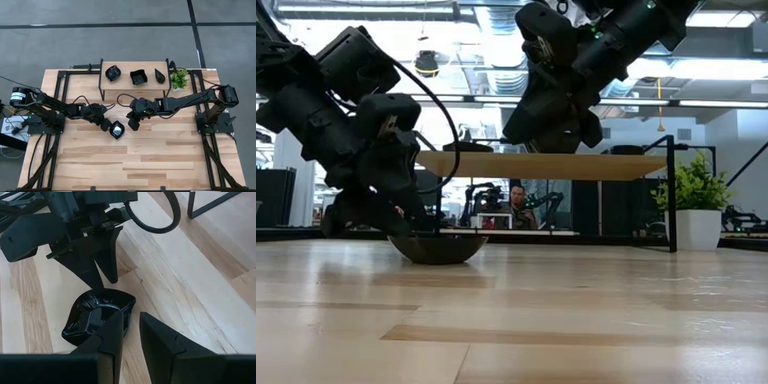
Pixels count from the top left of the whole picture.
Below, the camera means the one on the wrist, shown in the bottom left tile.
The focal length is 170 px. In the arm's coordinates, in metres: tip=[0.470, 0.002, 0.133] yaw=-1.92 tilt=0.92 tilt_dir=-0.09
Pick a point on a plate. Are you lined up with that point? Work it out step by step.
Plate: at (93, 312)
Going straight down, the gripper lands at: (156, 352)
Offset right in the picture ≈ -0.077 m
Offset up in the picture ≈ 0.053 m
Picture right, in the arm's axes = (cos(yaw), sin(yaw)) = (cos(-1.92), sin(-1.92)) = (-0.342, -0.940)
Picture up, in the arm's axes = (-sin(yaw), cos(yaw)) = (0.940, -0.342)
Move = offset right × picture right + offset up × picture up = -0.077 × (-0.342, -0.940) + 0.053 × (0.940, -0.342) = (0.076, 0.054) m
New position = tip + move = (0.470, 0.002) + (0.076, 0.054) = (0.546, 0.056) m
Distance to move = √(0.076² + 0.054²) = 0.093 m
Lined up (within 0.02 m)? 0.093 ≥ 0.02, so no
